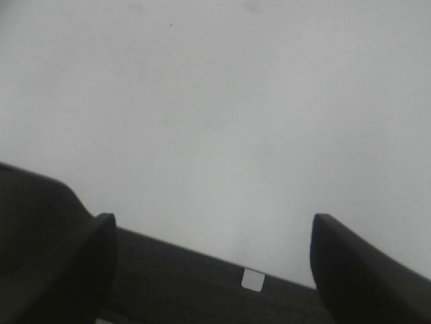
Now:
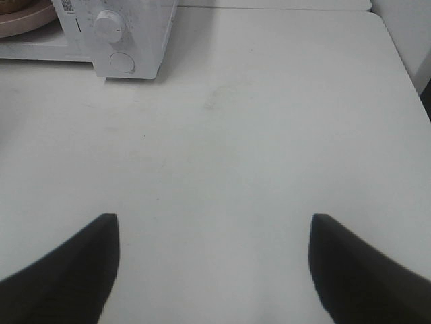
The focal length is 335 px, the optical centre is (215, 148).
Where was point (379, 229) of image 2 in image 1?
[388, 187]
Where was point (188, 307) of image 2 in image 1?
[176, 214]
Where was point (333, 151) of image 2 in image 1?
[369, 91]
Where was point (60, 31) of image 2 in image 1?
out of view
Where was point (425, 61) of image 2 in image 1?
out of view
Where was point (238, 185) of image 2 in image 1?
[255, 105]
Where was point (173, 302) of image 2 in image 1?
[162, 206]
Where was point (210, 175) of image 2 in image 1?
[228, 86]
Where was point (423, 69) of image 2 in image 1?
out of view
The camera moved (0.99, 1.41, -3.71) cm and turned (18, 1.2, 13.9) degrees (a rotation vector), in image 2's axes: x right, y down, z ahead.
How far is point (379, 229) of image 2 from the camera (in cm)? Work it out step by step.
In image 1: (388, 187)
Lens distortion: small
Without the rotation = (388, 187) rotated by (-18, -1.2, -13.9) degrees = (409, 253)
Parallax in x = 409 - 379 = 30 px
Pixels from centre = 409 - 215 = 194 px
Depth = (focal length * move right - pixels from centre * move ahead) / parallax = (335 * 0.99 - 194 * (-3.71)) / 30 = (331.65 - (-719.74)) / 30 = 1051.39 / 30 = 35.0 cm
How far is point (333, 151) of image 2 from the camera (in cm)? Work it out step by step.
In image 1: (369, 91)
Lens distortion: small
Without the rotation = (369, 91) rotated by (-18, -1.2, -13.9) degrees = (353, 162)
Parallax in x = 353 - 333 = 20 px
Pixels from centre = 353 - 215 = 138 px
Depth = (focal length * move right - pixels from centre * move ahead) / parallax = (335 * 0.99 - 138 * (-3.71)) / 20 = (331.65 - (-511.98)) / 20 = 843.63 / 20 = 42.2 cm
